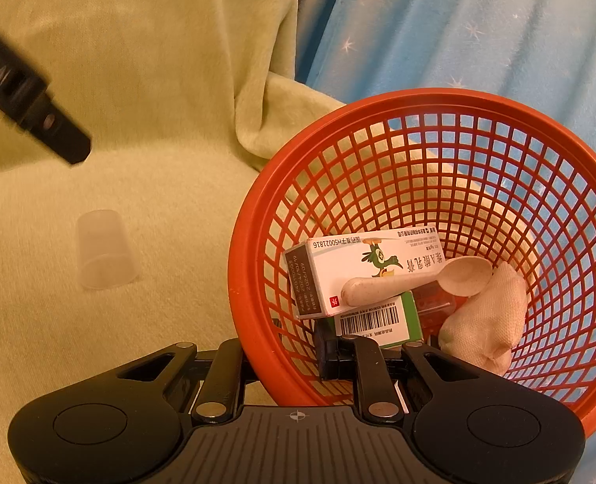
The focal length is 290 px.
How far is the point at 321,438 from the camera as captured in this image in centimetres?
4.9

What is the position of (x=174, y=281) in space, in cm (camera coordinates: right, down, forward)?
(-11.3, 3.5, 25.3)

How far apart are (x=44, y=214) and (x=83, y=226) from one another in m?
0.059

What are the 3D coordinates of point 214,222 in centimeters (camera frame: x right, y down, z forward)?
(-10.2, -2.5, 35.5)

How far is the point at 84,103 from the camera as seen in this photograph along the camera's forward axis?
1.127 ft

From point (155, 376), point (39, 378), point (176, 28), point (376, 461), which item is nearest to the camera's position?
point (376, 461)

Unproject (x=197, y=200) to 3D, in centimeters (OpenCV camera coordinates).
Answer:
(-13.4, -5.7, 38.3)

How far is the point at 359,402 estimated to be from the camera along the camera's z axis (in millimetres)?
61

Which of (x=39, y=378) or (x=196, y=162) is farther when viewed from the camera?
(x=196, y=162)

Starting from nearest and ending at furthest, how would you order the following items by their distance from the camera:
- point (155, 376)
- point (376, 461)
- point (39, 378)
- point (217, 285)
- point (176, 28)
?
point (376, 461) → point (155, 376) → point (39, 378) → point (217, 285) → point (176, 28)

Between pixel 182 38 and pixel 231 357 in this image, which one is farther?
pixel 182 38

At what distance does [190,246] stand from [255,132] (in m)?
0.385

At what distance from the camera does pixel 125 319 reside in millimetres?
200

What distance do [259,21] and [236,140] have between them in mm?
255

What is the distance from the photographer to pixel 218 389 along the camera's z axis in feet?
0.209

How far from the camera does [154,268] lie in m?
0.255

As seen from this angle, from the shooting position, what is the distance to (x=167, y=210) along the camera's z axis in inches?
13.34

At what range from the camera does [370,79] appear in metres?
0.689

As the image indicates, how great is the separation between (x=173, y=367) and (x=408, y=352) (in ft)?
0.228

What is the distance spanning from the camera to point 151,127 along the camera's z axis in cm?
45.1

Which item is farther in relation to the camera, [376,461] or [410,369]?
[410,369]

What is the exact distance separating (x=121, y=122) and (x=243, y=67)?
0.245 m

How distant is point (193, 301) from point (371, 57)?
0.725m
